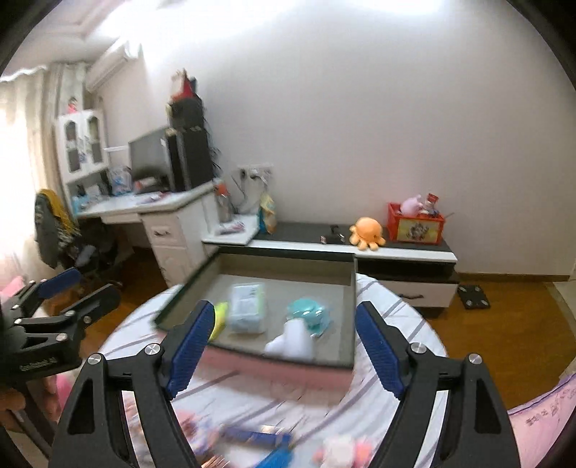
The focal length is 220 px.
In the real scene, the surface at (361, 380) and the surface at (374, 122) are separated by 128.4cm, point to point.
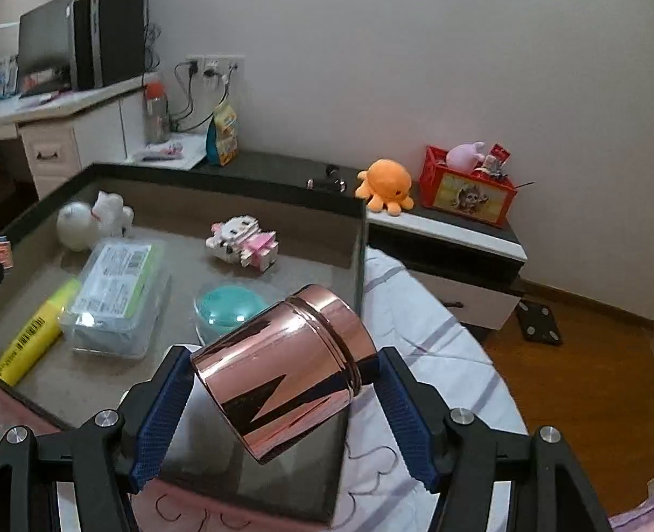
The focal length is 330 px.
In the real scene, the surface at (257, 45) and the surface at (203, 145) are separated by 43.9cm, point to point.
